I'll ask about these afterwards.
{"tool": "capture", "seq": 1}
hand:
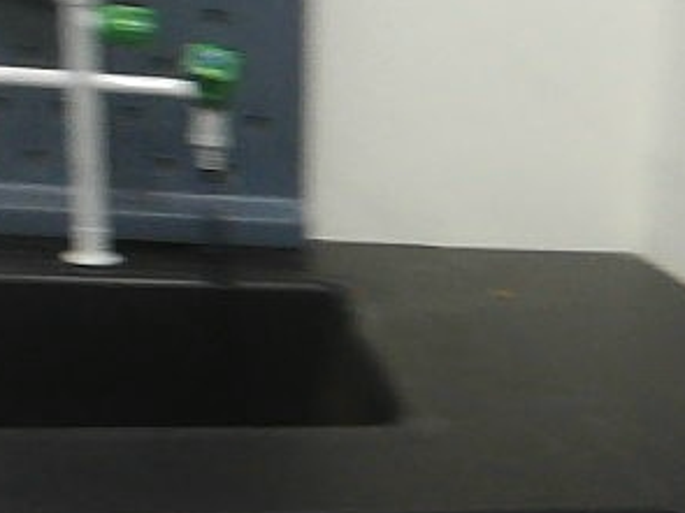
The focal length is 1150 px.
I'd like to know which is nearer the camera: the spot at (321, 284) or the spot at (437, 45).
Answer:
The spot at (321, 284)
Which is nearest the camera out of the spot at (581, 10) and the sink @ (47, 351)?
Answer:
The sink @ (47, 351)
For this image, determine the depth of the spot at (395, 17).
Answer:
1.40 metres
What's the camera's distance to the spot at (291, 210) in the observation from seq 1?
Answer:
1.40 metres
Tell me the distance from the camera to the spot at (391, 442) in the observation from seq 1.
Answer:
0.81 metres
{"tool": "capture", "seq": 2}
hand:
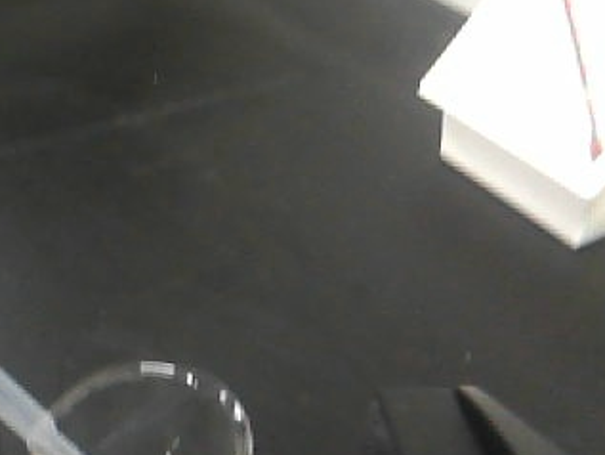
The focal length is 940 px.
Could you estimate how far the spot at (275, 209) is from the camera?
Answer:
0.68 metres
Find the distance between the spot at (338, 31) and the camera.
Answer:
0.97 metres
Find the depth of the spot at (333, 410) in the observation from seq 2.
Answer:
0.53 metres
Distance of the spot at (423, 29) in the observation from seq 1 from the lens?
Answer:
1.42 metres
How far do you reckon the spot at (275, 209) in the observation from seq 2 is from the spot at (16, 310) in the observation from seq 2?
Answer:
0.21 metres
